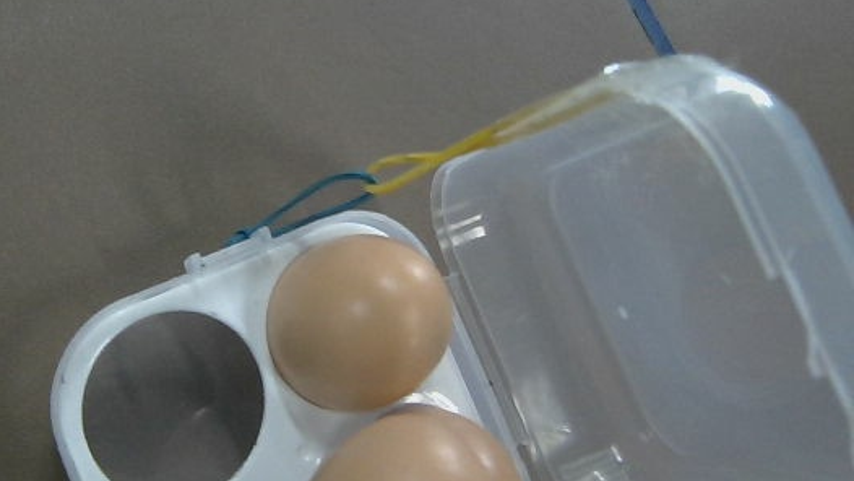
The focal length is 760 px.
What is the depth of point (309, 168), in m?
0.24
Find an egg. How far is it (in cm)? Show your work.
Position in the image: (364, 363)
Edges: (267, 323), (450, 323)
Apparent size = 450 − 267 = 183 px
True size ≈ 4.6 cm
Distance = focal length × true size ÷ apparent size = 760 × 4.6 ÷ 183 = 19.1 cm
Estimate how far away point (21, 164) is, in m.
0.21
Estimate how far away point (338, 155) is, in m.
0.25
